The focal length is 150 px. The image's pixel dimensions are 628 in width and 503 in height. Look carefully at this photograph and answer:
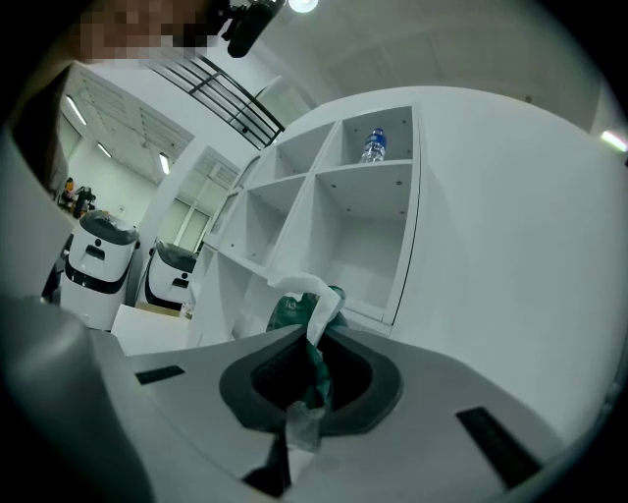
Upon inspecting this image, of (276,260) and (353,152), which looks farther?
(353,152)

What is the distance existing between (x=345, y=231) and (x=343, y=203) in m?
0.109

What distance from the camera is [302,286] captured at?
0.350 ft

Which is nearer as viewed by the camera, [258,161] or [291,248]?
[291,248]

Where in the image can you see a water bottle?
[372, 145]

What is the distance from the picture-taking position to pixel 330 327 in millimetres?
96

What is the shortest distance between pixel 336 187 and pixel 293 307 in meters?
0.394

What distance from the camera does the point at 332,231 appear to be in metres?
0.507

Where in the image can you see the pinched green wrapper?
(320, 371)

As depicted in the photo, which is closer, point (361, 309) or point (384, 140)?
point (361, 309)

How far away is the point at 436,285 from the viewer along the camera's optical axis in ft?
1.088

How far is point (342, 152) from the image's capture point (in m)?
0.484

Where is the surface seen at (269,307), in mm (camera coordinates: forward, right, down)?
(686, -224, 280)

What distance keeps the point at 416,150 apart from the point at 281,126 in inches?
117.31

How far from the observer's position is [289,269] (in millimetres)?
390

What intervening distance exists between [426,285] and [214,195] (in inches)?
186.01

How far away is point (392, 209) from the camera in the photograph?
0.414m

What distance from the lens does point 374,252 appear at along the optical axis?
470mm

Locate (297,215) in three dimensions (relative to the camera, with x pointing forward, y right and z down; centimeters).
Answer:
(38.1, -4.5, -9.0)
